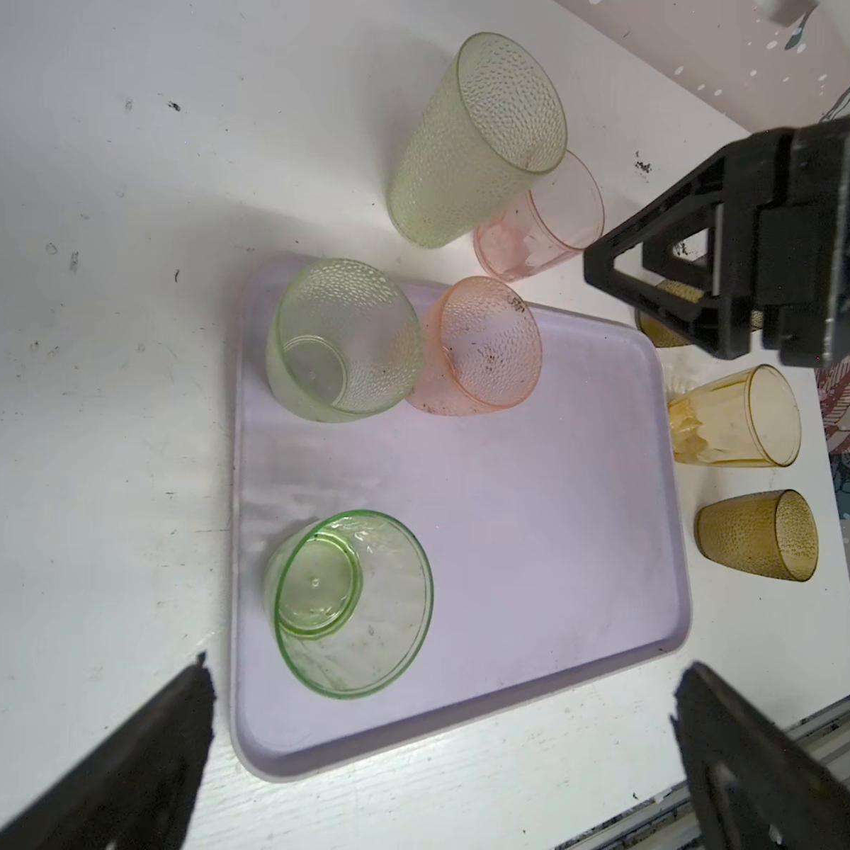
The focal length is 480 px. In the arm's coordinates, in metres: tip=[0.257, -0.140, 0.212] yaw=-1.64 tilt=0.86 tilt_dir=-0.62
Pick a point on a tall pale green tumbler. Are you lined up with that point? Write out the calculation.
Tall pale green tumbler: at (509, 125)
Where the gripper would land, going straight down: (282, 612)
Error right in the image ≈ 0.120 m
Error up in the image ≈ 0.269 m
Image right, in the arm's axes = (cos(yaw), sin(yaw)) = (cos(-1.64), sin(-1.64)) = (-0.069, -0.998)
Image up, in the arm's axes = (-sin(yaw), cos(yaw)) = (0.998, -0.069)
Move = error right × image right + error up × image up = 0.120 × (-0.069, -0.998) + 0.269 × (0.998, -0.069) = (0.260, -0.138) m
Goal = tip + move = (0.257, -0.140) + (0.260, -0.138) = (0.517, -0.278) m
Length of the move = √(0.260² + (-0.138)²) = 0.294 m
Lined up (within 0.02 m)? 0.294 ≥ 0.02, so no
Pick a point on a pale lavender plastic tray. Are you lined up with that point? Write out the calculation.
Pale lavender plastic tray: at (533, 494)
Where the gripper would land, going straight down: (282, 612)
Error right in the image ≈ 0.201 m
Error up in the image ≈ 0.058 m
Image right, in the arm's axes = (cos(yaw), sin(yaw)) = (cos(-1.64), sin(-1.64)) = (-0.069, -0.998)
Image up, in the arm's axes = (-sin(yaw), cos(yaw)) = (0.998, -0.069)
Move = error right × image right + error up × image up = 0.201 × (-0.069, -0.998) + 0.058 × (0.998, -0.069) = (0.044, -0.205) m
Goal = tip + move = (0.257, -0.140) + (0.044, -0.205) = (0.301, -0.345) m
Length of the move = √(0.044² + (-0.205)²) = 0.210 m
Lined up (within 0.02 m)? 0.210 ≥ 0.02, so no
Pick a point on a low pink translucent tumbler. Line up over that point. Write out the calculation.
Low pink translucent tumbler: at (509, 246)
Where the gripper would land, going straight down: (282, 612)
Error right in the image ≈ 0.152 m
Error up in the image ≈ 0.220 m
Image right, in the arm's axes = (cos(yaw), sin(yaw)) = (cos(-1.64), sin(-1.64)) = (-0.069, -0.998)
Image up, in the arm's axes = (-sin(yaw), cos(yaw)) = (0.998, -0.069)
Move = error right × image right + error up × image up = 0.152 × (-0.069, -0.998) + 0.220 × (0.998, -0.069) = (0.209, -0.167) m
Goal = tip + move = (0.257, -0.140) + (0.209, -0.167) = (0.466, -0.307) m
Length of the move = √(0.209² + (-0.167)²) = 0.268 m
Lined up before moving (within 0.02 m)? 0.268 ≥ 0.02, so no
